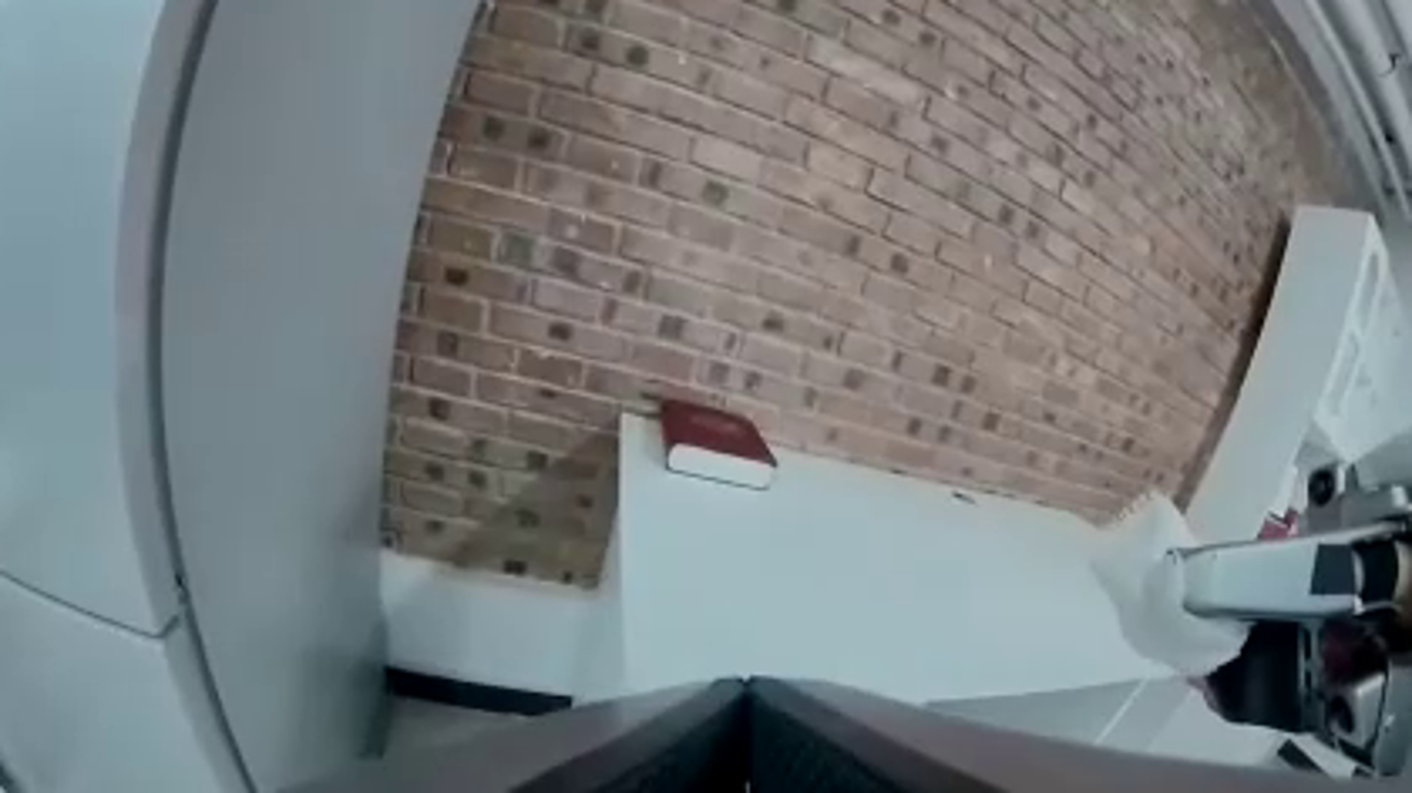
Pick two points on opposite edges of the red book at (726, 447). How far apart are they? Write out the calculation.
Physical size: about 17.0 cm
Edges: (664, 432), (774, 460)
Size in the image = sqrt((774 - 664)^2 + (460 - 432)^2) = 114 px
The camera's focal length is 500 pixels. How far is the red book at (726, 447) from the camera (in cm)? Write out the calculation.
Depth = focal length * physical size / size in the image = 500 * 17.0 / 114 = 74.6 cm
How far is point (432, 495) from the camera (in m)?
0.854
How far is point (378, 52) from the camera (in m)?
0.368
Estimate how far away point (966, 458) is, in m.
1.107
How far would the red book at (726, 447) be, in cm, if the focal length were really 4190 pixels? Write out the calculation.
Depth = focal length * physical size / size in the image = 4190 * 17.0 / 114 = 624.8 cm
